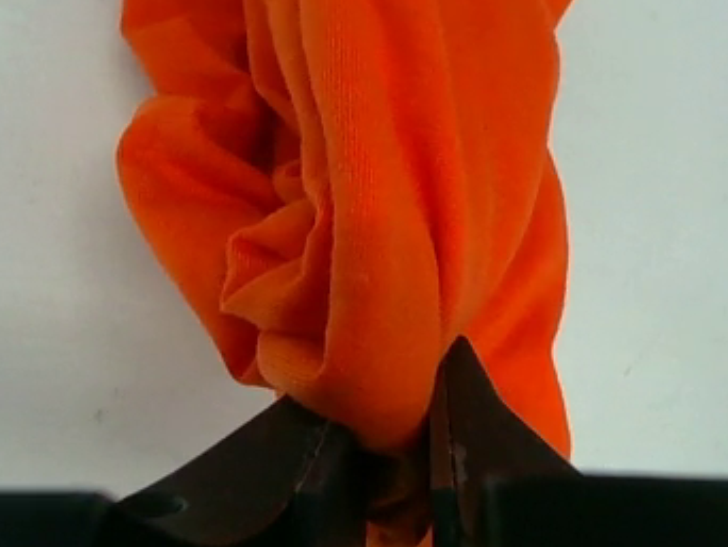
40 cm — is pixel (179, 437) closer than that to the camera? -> yep
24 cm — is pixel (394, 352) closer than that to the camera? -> yep
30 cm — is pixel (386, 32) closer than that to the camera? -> yep
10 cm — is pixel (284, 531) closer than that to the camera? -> yep
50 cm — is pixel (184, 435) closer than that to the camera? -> yep
